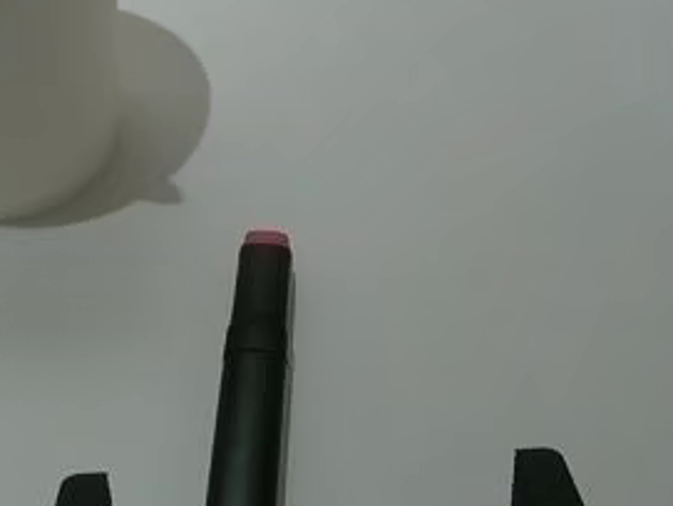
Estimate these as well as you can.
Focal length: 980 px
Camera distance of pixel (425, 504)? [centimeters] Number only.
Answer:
23.8
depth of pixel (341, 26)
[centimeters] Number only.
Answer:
32.3
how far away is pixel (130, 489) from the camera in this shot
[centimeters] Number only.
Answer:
23.6
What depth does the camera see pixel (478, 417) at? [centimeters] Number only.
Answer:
25.1
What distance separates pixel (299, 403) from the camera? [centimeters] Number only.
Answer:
25.0
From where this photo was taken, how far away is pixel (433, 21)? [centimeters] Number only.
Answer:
32.6
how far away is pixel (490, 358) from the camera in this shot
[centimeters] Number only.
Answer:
26.0
